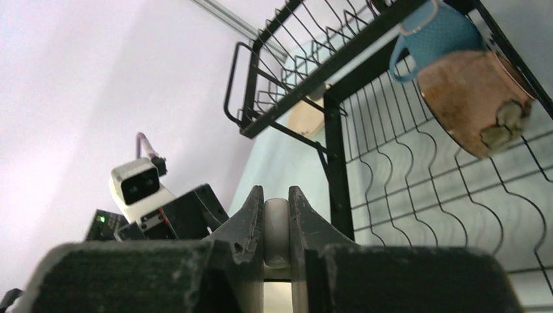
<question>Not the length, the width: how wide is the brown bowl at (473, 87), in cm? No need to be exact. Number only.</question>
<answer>11</answer>
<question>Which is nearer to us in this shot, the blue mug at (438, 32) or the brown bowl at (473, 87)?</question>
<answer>brown bowl</answer>
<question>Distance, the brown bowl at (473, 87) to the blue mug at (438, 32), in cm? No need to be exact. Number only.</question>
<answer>11</answer>
